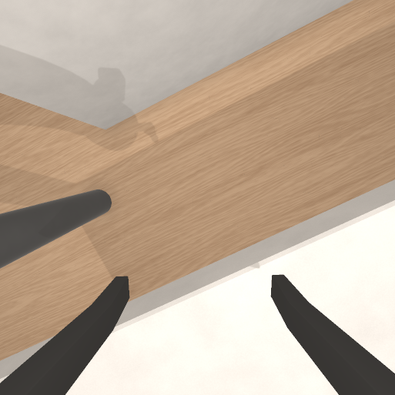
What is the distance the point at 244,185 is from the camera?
78.9cm

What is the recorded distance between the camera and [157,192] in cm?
79.7

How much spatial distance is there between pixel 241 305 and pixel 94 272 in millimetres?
842

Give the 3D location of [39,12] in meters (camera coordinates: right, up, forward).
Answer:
(-0.185, 0.217, 0.269)

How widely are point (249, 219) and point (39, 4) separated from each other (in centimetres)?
72.2

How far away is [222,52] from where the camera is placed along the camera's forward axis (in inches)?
24.21

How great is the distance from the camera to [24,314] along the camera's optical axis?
34.46 inches

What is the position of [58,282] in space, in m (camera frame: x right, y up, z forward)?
(-0.516, -0.314, 0.853)

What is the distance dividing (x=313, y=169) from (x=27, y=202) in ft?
3.303

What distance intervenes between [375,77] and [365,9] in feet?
0.669

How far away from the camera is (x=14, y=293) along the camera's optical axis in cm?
86.2

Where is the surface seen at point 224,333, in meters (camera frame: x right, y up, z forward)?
(0.017, -0.086, 0.143)

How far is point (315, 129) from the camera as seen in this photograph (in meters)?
0.757

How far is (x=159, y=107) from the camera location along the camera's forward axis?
75.4cm

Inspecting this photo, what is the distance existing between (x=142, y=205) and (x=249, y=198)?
0.380m

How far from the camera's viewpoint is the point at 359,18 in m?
0.704

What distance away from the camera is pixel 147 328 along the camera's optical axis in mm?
143
